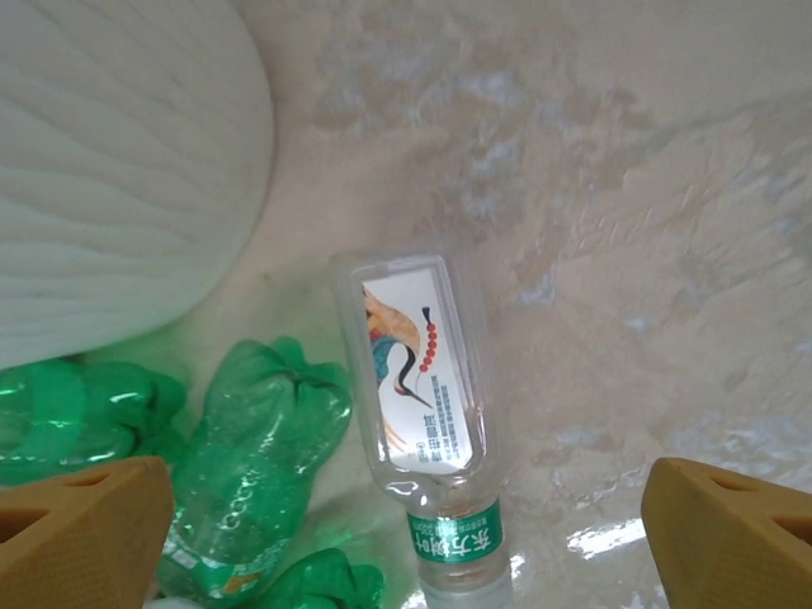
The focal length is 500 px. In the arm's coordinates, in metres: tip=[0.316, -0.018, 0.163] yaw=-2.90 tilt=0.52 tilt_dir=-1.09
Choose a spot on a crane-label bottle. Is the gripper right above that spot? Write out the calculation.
Crane-label bottle: pixel (425, 420)
Where the gripper would land: (441, 404)
Gap right in the image ≈ -0.006 m
Gap up in the image ≈ -0.006 m
Image right, in the arm's axes = (cos(yaw), sin(yaw)) = (cos(-2.90), sin(-2.90)) = (-0.971, -0.239)
Image up, in the arm's axes = (-sin(yaw), cos(yaw)) = (0.239, -0.971)
Move = gap right × image right + gap up × image up = -0.006 × (-0.971, -0.239) + (-0.006) × (0.239, -0.971) = (0.004, 0.007) m
New position = tip + move = (0.316, -0.018) + (0.004, 0.007) = (0.320, -0.011) m
Length of the move = √(0.004² + 0.007²) = 0.008 m
Lined up (within 0.02 m)? 0.008 < 0.02, so yes
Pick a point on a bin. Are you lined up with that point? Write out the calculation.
Bin: pixel (116, 166)
Where the gripper would land: (441, 404)
Gap right in the image ≈ -0.091 m
Gap up in the image ≈ 0.075 m
Image right, in the arm's axes = (cos(yaw), sin(yaw)) = (cos(-2.90), sin(-2.90)) = (-0.971, -0.239)
Image up, in the arm's axes = (-sin(yaw), cos(yaw)) = (0.239, -0.971)
Move = gap right × image right + gap up × image up = -0.091 × (-0.971, -0.239) + 0.075 × (0.239, -0.971) = (0.106, -0.051) m
New position = tip + move = (0.316, -0.018) + (0.106, -0.051) = (0.422, -0.069) m
Length of the move = √(0.106² + (-0.051)²) = 0.118 m
Lined up (within 0.02 m)? 0.118 ≥ 0.02, so no
